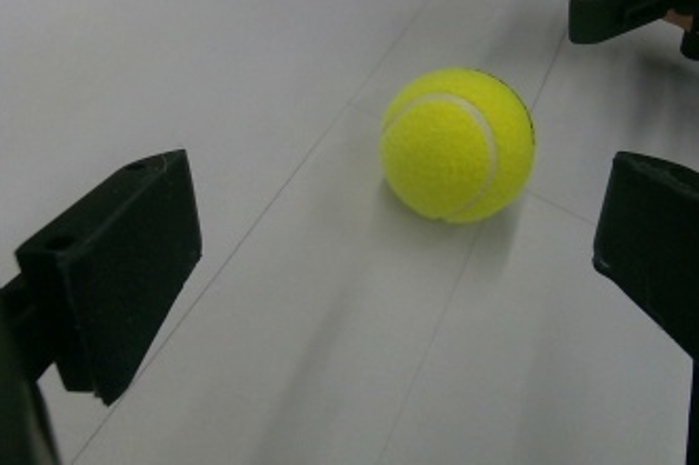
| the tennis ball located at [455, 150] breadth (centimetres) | 6.2 |
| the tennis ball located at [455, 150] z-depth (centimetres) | 17.2 |
